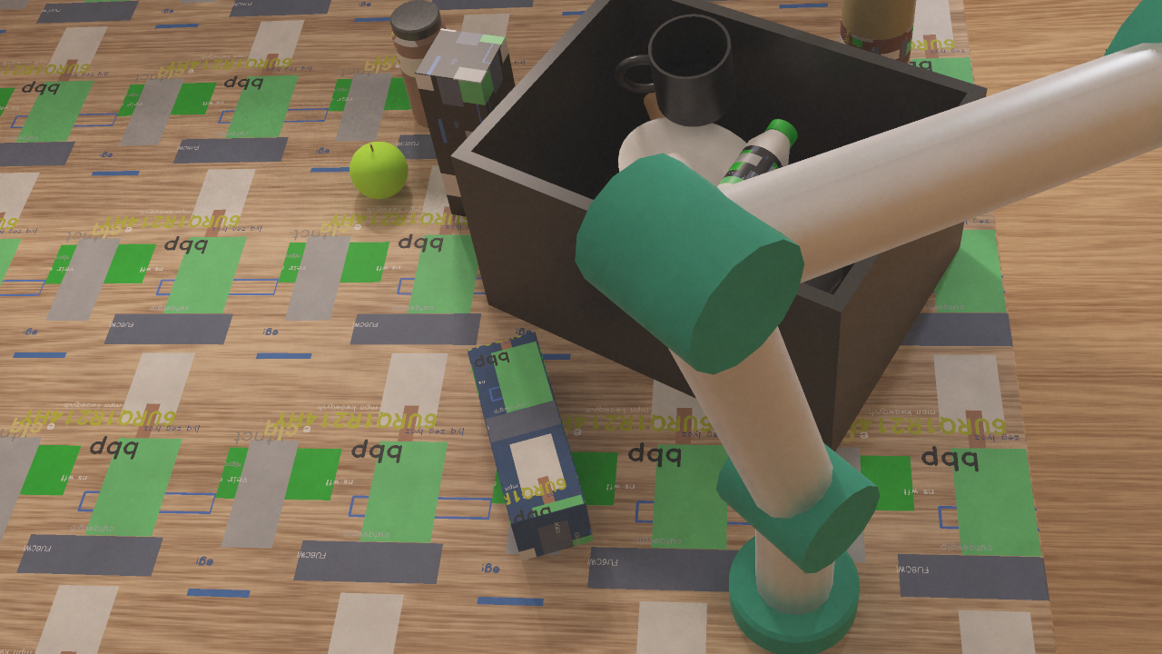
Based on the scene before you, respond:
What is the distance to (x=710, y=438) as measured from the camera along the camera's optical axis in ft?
4.212

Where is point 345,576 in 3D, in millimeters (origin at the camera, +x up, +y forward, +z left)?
(-230, 1233, 218)

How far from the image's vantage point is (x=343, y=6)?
5.796ft

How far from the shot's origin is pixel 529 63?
1.655 meters

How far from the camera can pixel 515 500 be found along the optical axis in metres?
1.184

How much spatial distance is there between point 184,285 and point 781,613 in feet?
2.504

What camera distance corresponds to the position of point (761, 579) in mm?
1114

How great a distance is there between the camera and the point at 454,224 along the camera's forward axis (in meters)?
1.497

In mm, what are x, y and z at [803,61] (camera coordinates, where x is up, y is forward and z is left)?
(261, 1313, -219)

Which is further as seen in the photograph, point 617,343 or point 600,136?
point 600,136

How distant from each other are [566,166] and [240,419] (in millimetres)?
429

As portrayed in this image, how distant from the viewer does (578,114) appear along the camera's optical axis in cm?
140.1

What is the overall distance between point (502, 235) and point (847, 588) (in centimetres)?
46.4

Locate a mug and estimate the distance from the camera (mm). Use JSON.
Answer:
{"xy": [687, 56], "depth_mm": 1358}

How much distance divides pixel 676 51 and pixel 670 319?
2.341ft

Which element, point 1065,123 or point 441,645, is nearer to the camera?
point 1065,123

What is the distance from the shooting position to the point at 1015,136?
75.8 cm

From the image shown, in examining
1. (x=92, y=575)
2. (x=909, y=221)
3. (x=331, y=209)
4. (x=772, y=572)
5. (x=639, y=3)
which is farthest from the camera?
(x=331, y=209)
